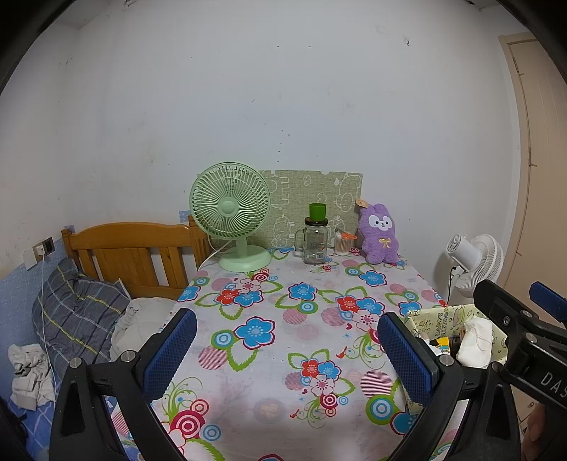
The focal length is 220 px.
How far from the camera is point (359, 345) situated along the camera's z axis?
1.241ft

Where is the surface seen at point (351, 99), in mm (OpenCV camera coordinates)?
(234, -530, 622)

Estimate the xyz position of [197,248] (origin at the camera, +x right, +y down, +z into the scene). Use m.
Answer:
(-0.337, 0.000, 0.785)

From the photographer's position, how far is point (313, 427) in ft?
0.756

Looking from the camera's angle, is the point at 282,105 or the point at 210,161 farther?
the point at 210,161

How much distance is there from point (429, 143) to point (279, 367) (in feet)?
3.041

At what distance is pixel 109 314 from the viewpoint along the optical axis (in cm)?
64.8

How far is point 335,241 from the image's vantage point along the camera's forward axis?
0.765m

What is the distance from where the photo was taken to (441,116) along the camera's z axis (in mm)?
616

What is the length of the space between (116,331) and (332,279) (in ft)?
2.624

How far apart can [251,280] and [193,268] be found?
37.6 cm

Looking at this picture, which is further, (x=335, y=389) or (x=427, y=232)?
(x=427, y=232)

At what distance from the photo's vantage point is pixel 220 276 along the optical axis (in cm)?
62.8

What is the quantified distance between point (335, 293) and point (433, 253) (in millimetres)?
644

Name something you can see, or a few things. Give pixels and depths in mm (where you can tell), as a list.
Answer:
- plaid pillow (78, 312)
- counter (284, 319): 461 mm
- green patterned mat (312, 199)
- glass mug jar (315, 245)
- wooden bed headboard (135, 255): 804 mm
- purple plush rabbit (378, 234): 688 mm

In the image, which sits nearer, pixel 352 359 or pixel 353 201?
pixel 352 359

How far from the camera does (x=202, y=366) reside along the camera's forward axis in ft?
1.085

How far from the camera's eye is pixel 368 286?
0.570 meters
